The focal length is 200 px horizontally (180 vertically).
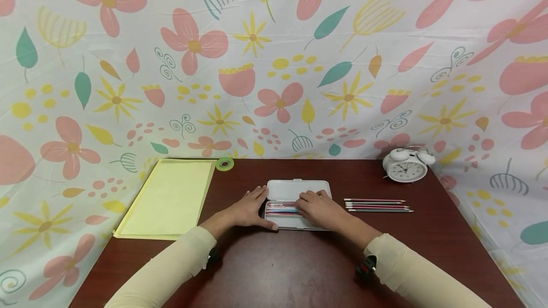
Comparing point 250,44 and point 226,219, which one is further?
point 226,219

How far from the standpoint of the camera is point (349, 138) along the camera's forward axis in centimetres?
64.6

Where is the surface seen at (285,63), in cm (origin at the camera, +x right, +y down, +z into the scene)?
(4.2, -22.5, 45.3)

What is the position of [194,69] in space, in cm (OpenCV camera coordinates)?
(-16.9, -22.0, 47.8)

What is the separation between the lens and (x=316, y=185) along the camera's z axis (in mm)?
643

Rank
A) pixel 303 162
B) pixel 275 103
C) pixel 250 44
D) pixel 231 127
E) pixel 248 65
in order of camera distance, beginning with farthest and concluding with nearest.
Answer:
pixel 303 162, pixel 231 127, pixel 275 103, pixel 248 65, pixel 250 44

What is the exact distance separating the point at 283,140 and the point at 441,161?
0.519 m

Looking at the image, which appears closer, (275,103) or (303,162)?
(275,103)

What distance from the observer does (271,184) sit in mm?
673

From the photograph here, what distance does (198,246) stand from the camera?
1.388ft

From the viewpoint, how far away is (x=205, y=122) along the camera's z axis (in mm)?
621

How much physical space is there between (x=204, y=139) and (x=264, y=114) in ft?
0.810

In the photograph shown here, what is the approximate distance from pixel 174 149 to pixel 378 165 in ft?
2.478

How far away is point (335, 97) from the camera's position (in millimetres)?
522

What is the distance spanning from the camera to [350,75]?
0.469m

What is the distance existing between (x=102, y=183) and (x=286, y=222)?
52.1 centimetres

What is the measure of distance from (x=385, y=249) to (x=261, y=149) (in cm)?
47.7

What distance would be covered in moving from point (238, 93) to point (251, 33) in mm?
162

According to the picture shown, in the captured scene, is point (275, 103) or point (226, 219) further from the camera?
point (275, 103)

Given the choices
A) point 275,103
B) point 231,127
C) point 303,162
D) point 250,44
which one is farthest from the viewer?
point 303,162

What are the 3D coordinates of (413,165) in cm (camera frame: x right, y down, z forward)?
(44.0, 3.8, 60.8)

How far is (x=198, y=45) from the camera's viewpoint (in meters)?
0.431

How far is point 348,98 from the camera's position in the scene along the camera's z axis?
1.708 ft
